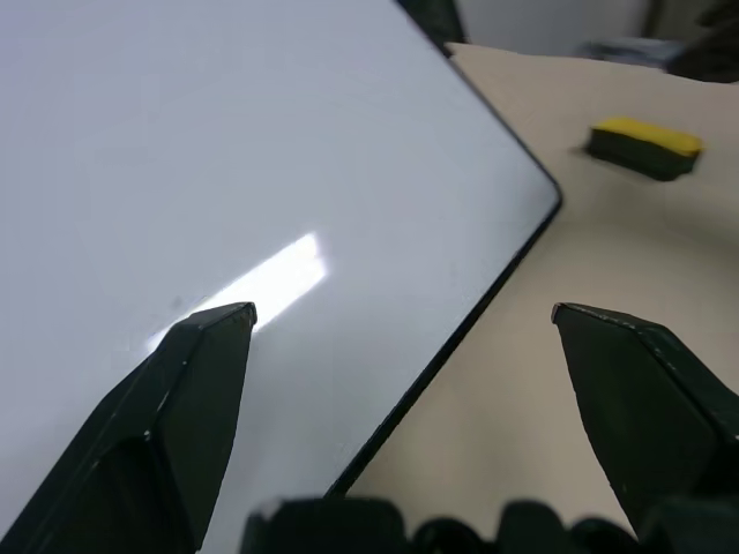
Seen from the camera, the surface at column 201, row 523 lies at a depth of 7.0 cm.
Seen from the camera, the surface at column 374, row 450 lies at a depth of 14.4 cm.
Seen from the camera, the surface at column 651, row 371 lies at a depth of 6.9 cm.
